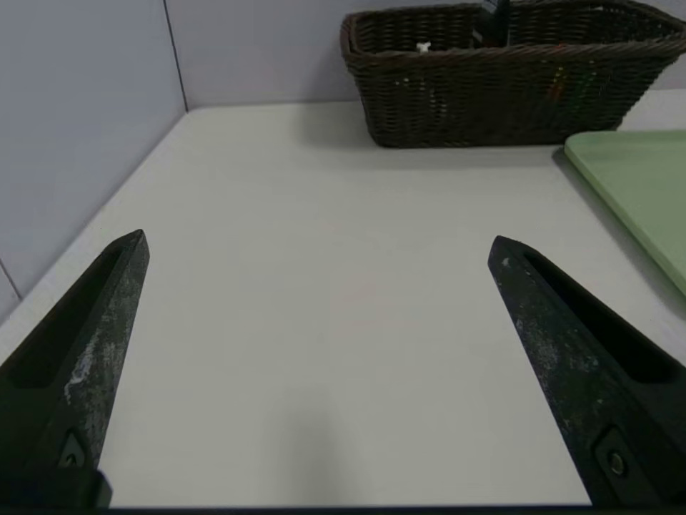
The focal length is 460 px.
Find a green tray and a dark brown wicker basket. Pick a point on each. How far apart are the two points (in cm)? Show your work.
Green tray: at (664, 176), depth ≈ 38.1 cm
Dark brown wicker basket: at (552, 86), depth ≈ 40.2 cm
Offset across the image ≈ 11.6 cm
Depth offset = 40.2 - 38.1 = 2.1 cm
Total distance = √(offset across the image² + depth offset²) = √(11.6² + 2.1²) = 11.8 cm
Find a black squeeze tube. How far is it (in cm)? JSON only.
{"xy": [492, 26], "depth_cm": 51.1}
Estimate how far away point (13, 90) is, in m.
0.320
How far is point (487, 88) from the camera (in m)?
0.411
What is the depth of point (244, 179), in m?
0.452
